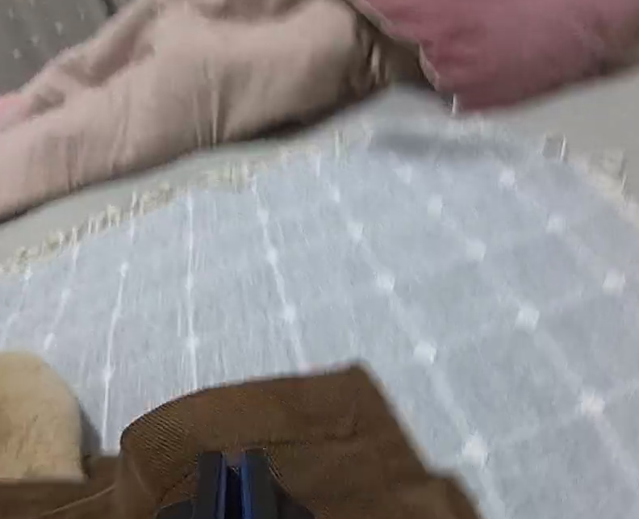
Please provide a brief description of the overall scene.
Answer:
The image shows a soft surface covered by a pale throw with a pattern of white lines and a fringed edge. A rumpled beige-pink fabric and a pink cushion-like item lie along the top, while brown fabric and a fuzzy cream-coloured item appear at the bottom. The dark tips of a gripper are visible at the lower edge.
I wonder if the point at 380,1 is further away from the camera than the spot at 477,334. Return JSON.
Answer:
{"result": true}
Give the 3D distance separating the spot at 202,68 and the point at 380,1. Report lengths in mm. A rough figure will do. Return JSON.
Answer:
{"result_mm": 241}
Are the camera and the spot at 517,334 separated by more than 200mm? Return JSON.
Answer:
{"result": true}
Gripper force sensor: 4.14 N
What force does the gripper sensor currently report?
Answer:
The gripper force sensor reports 4.14 N.
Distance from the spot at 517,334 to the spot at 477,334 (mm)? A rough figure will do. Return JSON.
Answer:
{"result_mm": 25}
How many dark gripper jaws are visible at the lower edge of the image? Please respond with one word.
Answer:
Two
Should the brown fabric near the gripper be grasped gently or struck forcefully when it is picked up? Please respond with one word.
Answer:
Gently
